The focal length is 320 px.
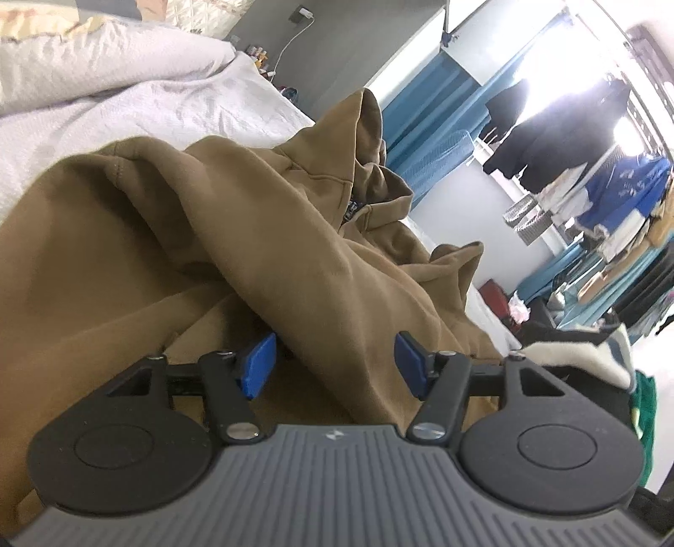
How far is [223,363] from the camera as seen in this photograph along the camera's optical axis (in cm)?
9.0

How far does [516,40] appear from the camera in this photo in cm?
149.8

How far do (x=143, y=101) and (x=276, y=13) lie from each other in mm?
1102

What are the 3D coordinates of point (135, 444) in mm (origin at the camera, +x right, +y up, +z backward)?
(-43, -38, -47)

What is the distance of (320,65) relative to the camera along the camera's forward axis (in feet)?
4.102

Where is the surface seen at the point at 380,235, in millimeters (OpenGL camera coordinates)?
(74, 52, -572)

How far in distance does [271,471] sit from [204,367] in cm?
4.8

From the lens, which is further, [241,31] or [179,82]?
[241,31]

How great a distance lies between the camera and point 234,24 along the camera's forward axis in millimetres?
862

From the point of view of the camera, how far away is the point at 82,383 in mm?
108

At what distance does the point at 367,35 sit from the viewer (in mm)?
1146

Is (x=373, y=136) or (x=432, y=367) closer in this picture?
(x=432, y=367)

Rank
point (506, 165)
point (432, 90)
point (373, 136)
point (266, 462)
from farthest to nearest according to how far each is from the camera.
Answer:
point (432, 90)
point (506, 165)
point (373, 136)
point (266, 462)

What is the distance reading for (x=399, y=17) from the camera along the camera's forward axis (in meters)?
1.069

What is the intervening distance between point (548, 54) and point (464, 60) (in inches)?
25.96

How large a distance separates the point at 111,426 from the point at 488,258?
245.7cm

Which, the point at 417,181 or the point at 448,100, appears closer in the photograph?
the point at 417,181

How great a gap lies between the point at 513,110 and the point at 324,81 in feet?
3.683

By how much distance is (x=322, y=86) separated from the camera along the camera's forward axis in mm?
1286

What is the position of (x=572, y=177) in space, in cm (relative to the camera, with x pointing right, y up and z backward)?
(128.8, 48.0, -135.1)

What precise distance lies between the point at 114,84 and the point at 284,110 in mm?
429

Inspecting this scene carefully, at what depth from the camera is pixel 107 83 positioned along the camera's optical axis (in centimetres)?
27.6

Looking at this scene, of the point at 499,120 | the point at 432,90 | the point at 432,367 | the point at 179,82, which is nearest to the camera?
the point at 432,367
